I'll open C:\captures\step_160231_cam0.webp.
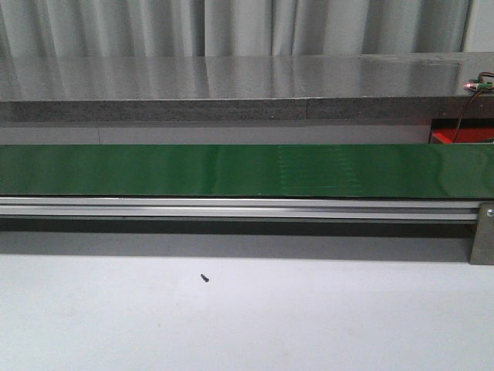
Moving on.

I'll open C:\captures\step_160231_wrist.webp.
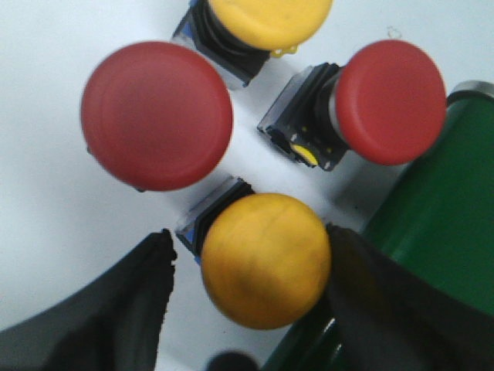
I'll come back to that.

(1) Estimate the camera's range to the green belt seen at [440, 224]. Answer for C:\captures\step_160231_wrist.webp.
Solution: 0.130 metres
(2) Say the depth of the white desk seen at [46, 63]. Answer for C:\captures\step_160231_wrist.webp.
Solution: 0.156 metres
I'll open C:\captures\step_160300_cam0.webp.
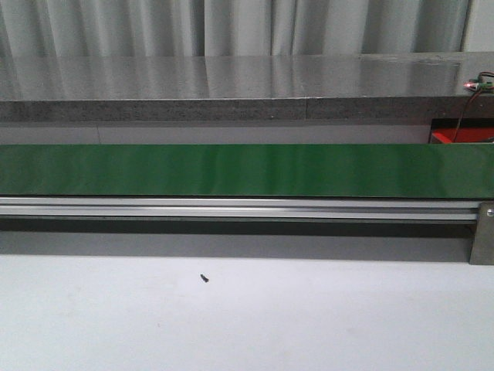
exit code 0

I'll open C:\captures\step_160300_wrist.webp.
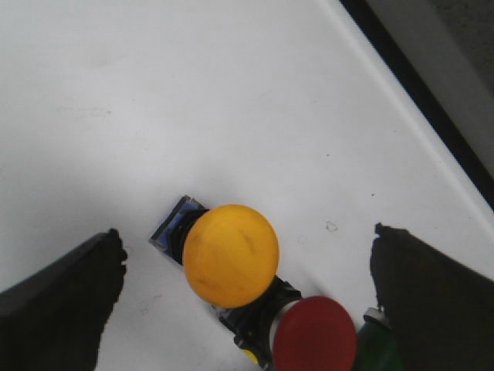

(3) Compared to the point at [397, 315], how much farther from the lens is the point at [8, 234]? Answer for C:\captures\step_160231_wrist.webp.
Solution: 0.078 metres
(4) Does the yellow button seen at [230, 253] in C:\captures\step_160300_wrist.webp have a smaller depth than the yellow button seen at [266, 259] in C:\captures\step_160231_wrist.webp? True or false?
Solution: False
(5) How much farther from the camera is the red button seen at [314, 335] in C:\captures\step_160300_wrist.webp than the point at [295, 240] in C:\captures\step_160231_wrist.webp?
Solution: 0.046 metres
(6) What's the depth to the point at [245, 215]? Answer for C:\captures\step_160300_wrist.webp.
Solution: 0.148 metres
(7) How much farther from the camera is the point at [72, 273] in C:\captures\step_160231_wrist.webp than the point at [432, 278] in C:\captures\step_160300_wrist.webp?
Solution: 0.077 metres
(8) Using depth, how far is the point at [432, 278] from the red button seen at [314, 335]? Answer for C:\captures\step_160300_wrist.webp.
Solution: 0.082 metres
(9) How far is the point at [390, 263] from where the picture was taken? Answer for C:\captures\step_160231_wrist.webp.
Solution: 0.095 metres
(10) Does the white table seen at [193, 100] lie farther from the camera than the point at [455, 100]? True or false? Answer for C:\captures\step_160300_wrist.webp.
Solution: False
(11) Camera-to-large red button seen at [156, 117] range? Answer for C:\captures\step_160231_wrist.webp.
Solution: 0.095 metres
